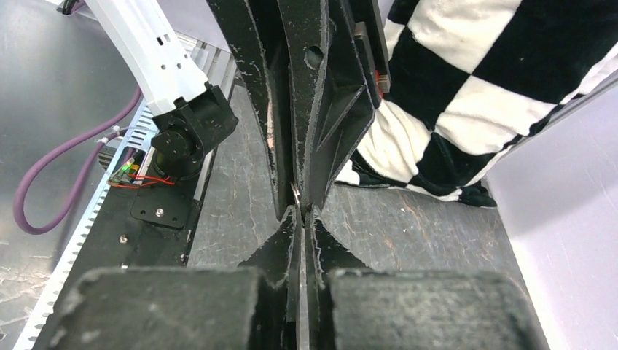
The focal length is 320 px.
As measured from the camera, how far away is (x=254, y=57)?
13.1cm

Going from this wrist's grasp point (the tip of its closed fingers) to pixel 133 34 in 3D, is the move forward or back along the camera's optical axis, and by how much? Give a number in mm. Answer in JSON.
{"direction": "forward", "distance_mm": 162}

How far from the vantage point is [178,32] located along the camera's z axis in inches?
24.85

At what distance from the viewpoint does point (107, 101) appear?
1.569 feet

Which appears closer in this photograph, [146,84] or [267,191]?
[146,84]

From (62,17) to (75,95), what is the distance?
177 millimetres

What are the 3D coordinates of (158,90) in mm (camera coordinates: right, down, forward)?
(-160, -93, 337)

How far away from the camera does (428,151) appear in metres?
0.573

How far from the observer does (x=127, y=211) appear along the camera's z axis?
0.403m

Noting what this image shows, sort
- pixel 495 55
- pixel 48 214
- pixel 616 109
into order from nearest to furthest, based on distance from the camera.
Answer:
pixel 48 214
pixel 495 55
pixel 616 109

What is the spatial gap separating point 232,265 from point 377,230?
0.907 ft

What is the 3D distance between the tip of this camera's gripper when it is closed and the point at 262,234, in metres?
0.340

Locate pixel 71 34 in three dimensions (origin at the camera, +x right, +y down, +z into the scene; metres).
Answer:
(-0.389, -0.233, 0.514)

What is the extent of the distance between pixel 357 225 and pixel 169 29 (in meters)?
0.411

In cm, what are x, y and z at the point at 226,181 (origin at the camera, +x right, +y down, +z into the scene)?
(-12.8, 0.8, 49.7)

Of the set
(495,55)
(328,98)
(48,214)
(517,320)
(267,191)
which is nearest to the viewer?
(517,320)

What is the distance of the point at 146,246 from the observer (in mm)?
392

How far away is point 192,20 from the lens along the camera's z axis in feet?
2.009

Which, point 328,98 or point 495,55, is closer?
point 328,98

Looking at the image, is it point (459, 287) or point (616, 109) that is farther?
point (616, 109)

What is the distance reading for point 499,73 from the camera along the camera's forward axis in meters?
0.441

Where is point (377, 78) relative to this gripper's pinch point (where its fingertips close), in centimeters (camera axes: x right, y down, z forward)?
(3.8, -6.8, 1.5)

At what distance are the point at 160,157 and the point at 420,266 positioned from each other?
0.473 meters

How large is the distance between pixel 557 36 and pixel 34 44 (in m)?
0.737

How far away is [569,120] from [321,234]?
34.33 inches

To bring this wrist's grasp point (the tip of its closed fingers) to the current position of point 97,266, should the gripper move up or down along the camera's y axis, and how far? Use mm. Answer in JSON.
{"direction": "down", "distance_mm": 86}

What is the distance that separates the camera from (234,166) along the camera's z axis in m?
0.518
